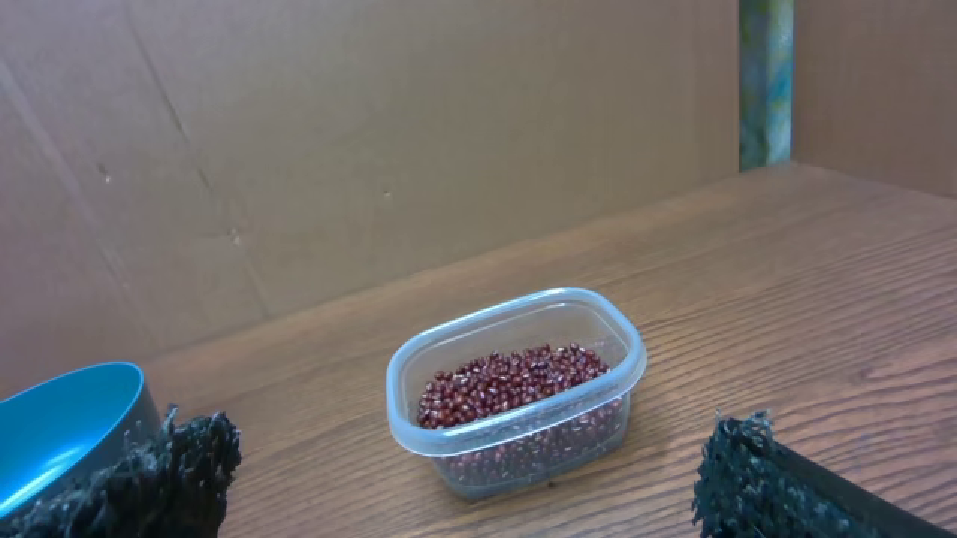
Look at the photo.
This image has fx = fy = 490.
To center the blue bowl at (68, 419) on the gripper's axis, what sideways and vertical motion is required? Shift 31.9 cm to the left and 19.3 cm down.
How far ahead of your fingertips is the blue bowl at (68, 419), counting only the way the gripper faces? Something like 21.8 cm.
